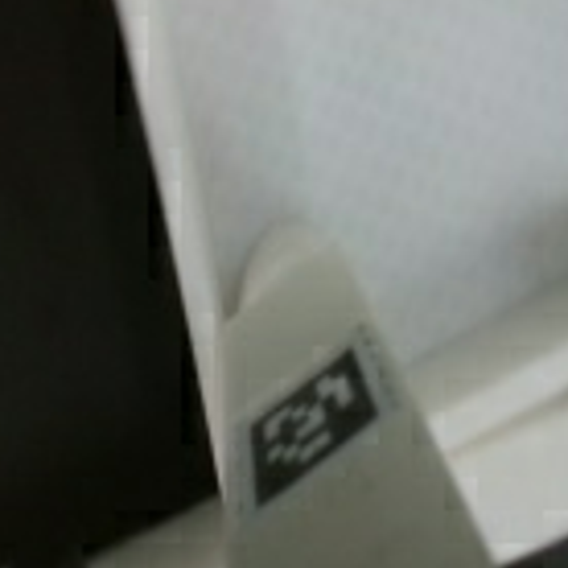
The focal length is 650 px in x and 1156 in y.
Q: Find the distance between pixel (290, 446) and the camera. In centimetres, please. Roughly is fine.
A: 11 centimeters
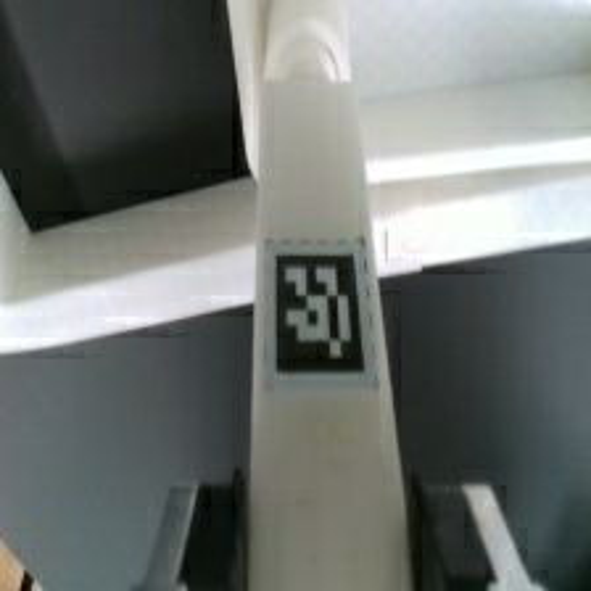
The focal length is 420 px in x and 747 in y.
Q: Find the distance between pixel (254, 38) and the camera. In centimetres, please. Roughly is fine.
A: 15 centimeters
